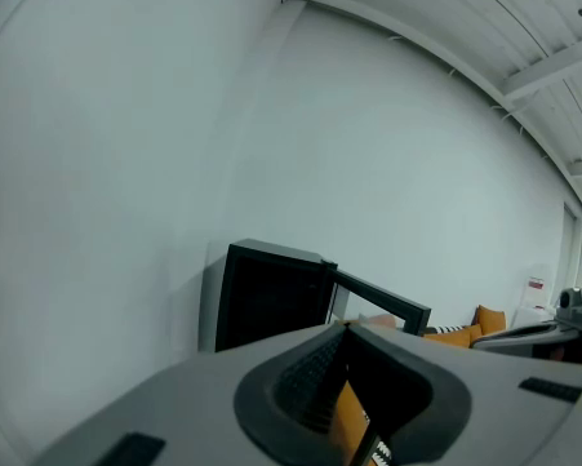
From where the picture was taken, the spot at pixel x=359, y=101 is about 1.008 metres away.
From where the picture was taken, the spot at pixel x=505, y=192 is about 1.044 metres away.
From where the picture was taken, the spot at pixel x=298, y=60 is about 0.992 metres away.
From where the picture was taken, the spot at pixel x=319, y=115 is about 1.011 metres away.
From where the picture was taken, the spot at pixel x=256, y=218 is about 1.031 metres away.
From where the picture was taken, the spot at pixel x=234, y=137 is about 0.974 metres away.
